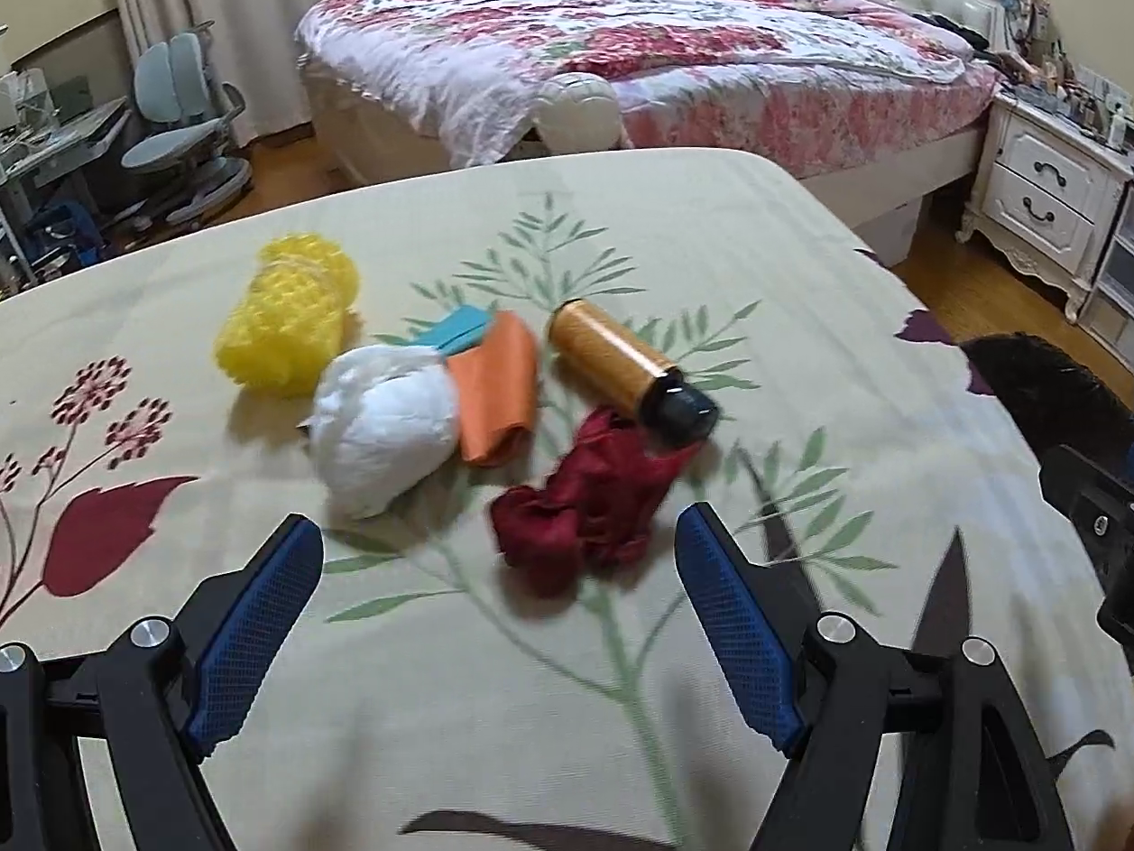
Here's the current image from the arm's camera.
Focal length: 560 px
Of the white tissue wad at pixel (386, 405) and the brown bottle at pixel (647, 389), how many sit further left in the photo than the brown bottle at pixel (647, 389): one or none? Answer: One.
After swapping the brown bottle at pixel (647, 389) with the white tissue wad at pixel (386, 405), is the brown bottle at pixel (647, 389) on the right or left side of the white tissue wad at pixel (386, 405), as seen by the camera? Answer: Left.
